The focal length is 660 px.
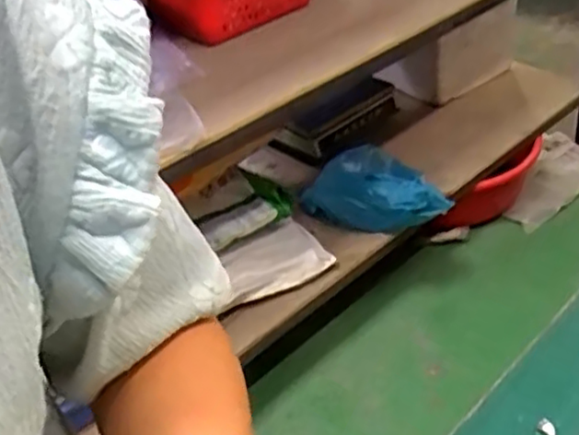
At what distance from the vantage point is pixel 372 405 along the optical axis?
1184mm

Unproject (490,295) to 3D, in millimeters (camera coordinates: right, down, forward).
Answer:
(425, 165, 1381)

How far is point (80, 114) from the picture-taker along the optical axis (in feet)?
0.781

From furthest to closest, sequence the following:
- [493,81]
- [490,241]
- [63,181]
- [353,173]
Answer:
[493,81] > [490,241] > [353,173] > [63,181]

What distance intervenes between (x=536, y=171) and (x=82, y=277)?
61.94 inches

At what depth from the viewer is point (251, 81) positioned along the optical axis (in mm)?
1464

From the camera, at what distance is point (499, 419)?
0.351 metres

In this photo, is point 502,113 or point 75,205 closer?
point 75,205

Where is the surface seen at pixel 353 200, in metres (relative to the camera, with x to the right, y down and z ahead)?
(0.122, -0.033, 1.262)

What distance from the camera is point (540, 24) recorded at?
7.329 feet

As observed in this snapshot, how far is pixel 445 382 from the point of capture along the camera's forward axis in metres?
1.233

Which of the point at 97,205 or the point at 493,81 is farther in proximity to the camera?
the point at 493,81

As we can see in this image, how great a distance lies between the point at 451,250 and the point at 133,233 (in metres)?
1.293

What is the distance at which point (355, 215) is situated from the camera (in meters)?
1.276

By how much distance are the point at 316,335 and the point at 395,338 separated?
16.0cm

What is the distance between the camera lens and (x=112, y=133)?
0.801 feet

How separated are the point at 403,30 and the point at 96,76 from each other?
3.896 feet

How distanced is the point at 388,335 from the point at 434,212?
0.893 ft

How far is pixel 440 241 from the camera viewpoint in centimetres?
150.3

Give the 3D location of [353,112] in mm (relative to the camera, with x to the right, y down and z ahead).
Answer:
(139, -225, 1415)

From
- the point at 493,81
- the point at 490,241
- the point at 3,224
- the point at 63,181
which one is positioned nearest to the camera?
the point at 3,224

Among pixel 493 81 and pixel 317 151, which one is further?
pixel 493 81

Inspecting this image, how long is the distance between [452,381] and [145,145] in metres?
1.102
